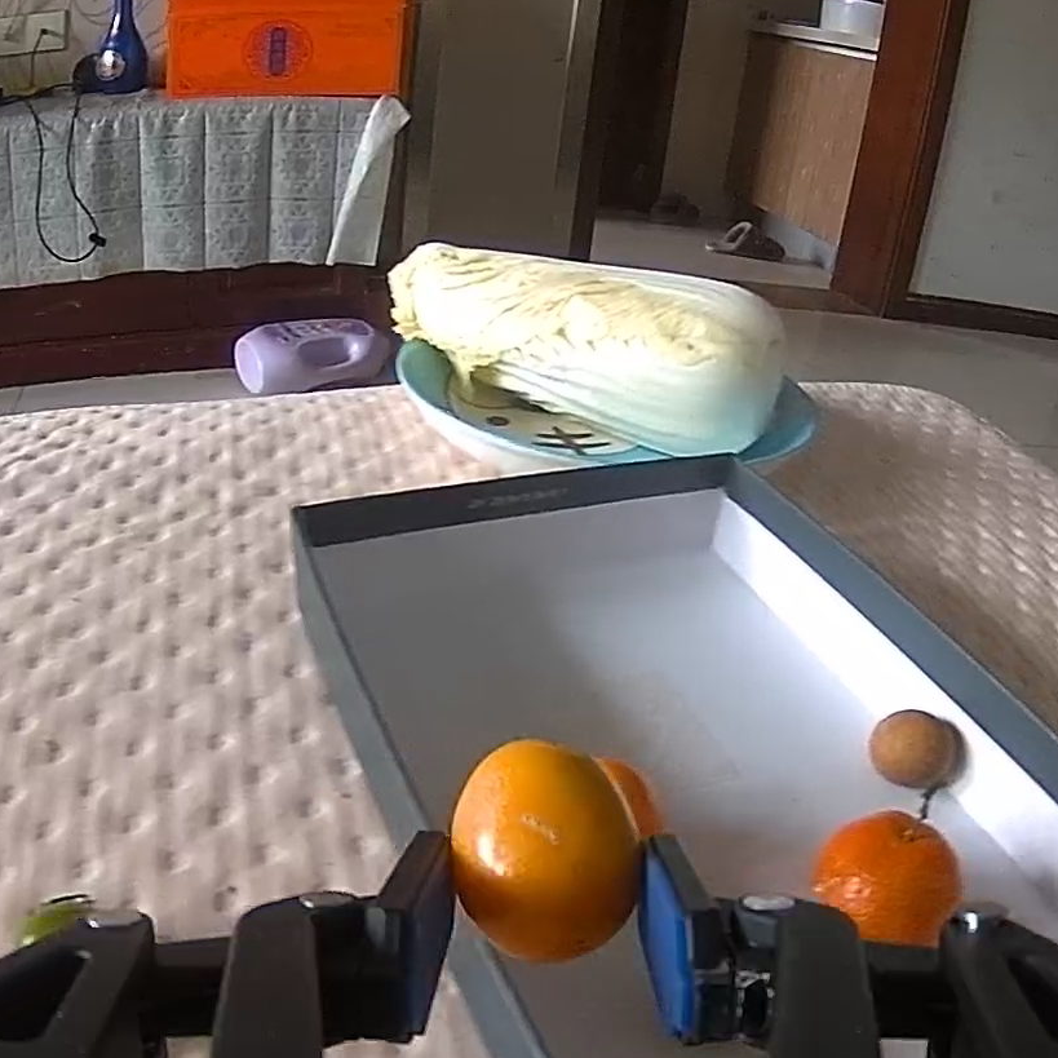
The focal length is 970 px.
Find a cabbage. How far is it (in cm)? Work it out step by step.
Location: (591, 340)
Edges: (572, 422), (597, 265)
Span in the image = √((597 - 572)² + (422 - 265)²) = 159 px
Actual span ≈ 7.4 cm
Depth = focal length · actual span / span in the image = 970 · 7.4 / 159 = 45.1 cm
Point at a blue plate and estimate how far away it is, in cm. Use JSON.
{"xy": [797, 424], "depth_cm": 43.5}
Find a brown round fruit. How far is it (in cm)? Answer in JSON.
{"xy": [916, 749], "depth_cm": 26.8}
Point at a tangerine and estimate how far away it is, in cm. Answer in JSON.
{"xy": [888, 876], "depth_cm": 21.2}
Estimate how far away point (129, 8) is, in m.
1.392
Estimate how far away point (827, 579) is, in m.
0.323
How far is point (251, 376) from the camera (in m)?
1.522
